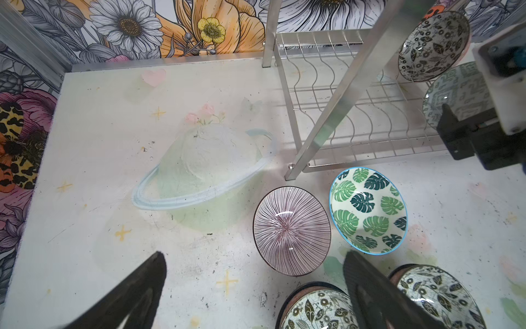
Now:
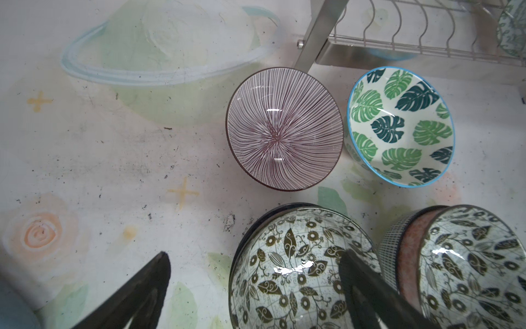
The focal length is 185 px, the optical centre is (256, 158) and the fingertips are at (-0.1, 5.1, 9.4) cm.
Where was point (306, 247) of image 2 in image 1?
[321, 311]
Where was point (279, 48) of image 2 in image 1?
[275, 156]
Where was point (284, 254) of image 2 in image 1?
[307, 319]
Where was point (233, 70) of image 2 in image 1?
[247, 180]
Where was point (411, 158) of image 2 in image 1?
[383, 225]
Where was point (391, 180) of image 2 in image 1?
[368, 251]
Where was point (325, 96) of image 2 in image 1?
[313, 200]
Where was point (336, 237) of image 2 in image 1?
[339, 302]
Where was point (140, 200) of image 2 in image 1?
[198, 294]
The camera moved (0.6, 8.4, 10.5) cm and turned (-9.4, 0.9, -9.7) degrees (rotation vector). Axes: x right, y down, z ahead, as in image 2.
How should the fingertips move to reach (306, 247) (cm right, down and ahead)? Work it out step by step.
Match in image 1: (321, 311)
Lens distortion: small, but non-square pixels can throw off triangulation
Depth by eye ~ 18.0 cm
Right of the camera ~ 4.9 cm
Down from the camera ~ 8.1 cm
From the fingertips = (right, down, depth) - fingertips = (4.9, 8.1, 18.0) - (-0.1, 5.1, 9.4) = (5.0, 3.0, 8.6) cm
Between the fingers? no
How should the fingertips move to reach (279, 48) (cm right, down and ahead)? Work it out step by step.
Match in image 1: (275, 156)
Lens distortion: small, but non-square pixels can throw off triangulation
Depth by eye ~ 25.6 cm
Right of the camera ~ 3.2 cm
Down from the camera ~ -14.2 cm
From the fingertips = (right, down, depth) - fingertips = (3.2, -14.2, 25.6) - (-0.1, 5.1, 9.4) = (3.3, -19.3, 16.2) cm
Between the fingers? no
